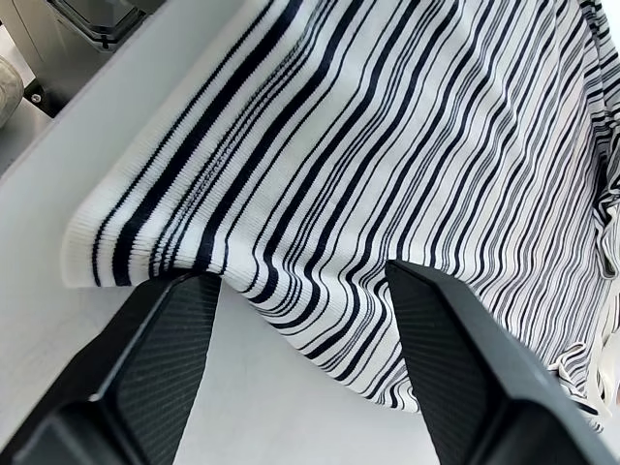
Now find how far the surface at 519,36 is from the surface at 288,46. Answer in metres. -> That's roughly 0.154 metres.
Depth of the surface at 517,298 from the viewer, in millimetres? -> Maybe 222 millimetres.
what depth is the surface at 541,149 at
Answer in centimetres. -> Estimated at 20.3 centimetres.
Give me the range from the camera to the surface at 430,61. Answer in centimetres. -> It's 12.6 centimetres away.
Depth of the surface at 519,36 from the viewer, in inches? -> It's 6.3 inches away.
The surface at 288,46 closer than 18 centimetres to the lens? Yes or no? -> yes
